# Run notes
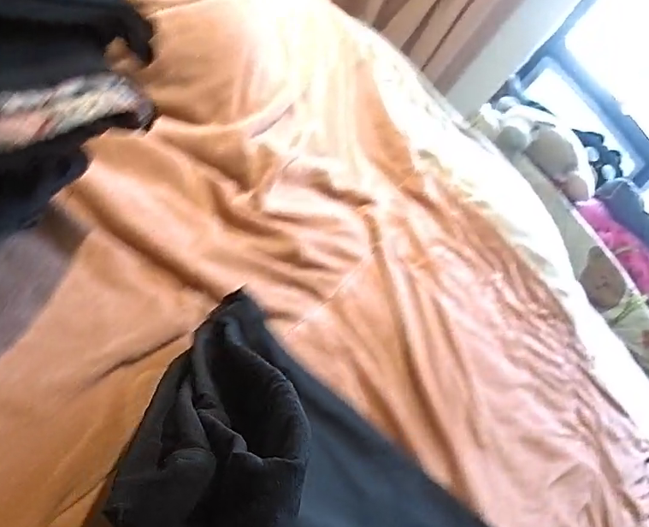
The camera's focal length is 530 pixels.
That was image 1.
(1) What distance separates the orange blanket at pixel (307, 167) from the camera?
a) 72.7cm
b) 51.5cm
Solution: b)
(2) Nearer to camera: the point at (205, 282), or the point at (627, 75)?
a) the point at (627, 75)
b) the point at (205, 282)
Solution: b)
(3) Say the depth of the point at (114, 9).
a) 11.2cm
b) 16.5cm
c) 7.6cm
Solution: b)
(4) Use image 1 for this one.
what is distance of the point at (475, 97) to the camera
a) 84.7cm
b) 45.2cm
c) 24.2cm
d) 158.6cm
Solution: d)
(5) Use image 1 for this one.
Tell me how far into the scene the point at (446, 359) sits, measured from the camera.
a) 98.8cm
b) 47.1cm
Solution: b)
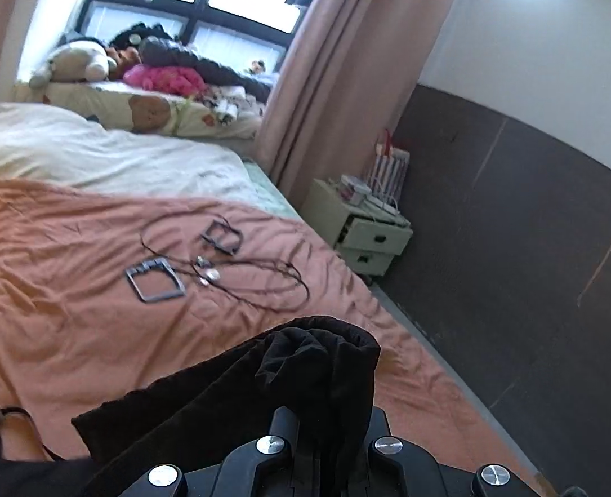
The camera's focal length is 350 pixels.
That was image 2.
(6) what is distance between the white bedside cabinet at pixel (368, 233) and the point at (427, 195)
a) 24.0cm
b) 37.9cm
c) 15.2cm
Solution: b)
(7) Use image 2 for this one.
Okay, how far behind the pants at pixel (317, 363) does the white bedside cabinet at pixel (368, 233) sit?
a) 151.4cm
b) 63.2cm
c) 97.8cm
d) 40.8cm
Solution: a)
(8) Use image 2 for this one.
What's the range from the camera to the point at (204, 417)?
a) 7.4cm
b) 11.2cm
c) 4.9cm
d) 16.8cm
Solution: b)
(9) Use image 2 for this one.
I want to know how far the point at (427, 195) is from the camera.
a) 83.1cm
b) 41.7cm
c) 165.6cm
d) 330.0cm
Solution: c)
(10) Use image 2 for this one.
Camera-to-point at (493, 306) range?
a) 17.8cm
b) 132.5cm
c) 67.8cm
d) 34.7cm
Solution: b)
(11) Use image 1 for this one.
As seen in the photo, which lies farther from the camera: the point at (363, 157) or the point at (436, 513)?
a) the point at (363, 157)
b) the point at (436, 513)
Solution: a)
